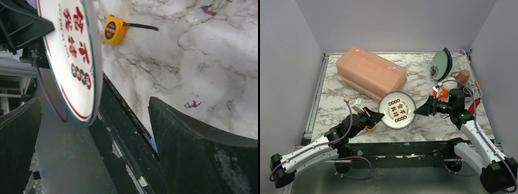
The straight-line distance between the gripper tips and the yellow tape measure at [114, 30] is 0.29 m.
